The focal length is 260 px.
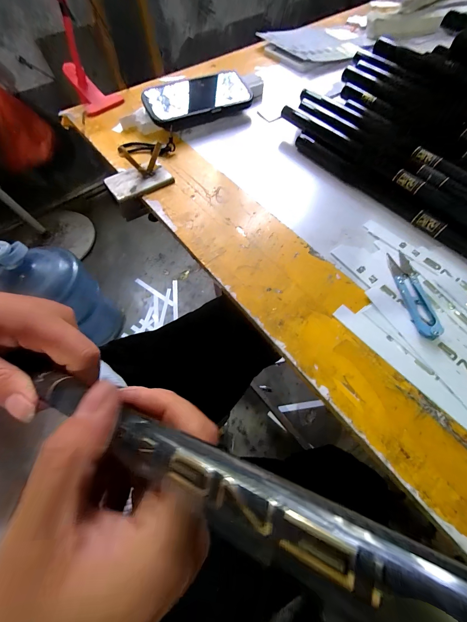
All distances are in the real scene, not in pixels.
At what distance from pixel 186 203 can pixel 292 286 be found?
0.594 feet

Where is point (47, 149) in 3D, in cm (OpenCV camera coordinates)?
(-84.6, -73.6, 117.0)

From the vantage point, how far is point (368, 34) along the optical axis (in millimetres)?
556

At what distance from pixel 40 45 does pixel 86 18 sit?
8.17 inches

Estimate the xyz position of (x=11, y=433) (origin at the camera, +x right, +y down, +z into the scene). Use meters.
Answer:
(-0.156, 0.087, 0.181)

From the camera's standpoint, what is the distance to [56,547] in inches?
3.32

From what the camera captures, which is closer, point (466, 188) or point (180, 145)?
point (466, 188)

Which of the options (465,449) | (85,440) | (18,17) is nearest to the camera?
(85,440)

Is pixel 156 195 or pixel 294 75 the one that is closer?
pixel 156 195

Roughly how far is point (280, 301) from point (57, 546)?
0.739 feet

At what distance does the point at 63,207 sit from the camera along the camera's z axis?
1286 mm

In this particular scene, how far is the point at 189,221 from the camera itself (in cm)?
31.9

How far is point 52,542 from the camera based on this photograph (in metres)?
0.084

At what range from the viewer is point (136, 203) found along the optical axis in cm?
37.1

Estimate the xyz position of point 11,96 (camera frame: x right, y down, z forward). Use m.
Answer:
(-0.867, -0.840, 1.003)

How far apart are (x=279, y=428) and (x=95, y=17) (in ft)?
5.525

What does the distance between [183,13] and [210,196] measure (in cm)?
149.8

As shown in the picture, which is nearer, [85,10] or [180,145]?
[180,145]

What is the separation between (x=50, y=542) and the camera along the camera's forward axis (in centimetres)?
8.4

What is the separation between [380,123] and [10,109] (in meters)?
1.400

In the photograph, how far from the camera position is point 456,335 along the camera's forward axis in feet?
0.774

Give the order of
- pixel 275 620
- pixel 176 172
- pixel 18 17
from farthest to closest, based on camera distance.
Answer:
pixel 18 17 → pixel 275 620 → pixel 176 172

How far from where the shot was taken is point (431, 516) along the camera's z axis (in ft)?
0.593
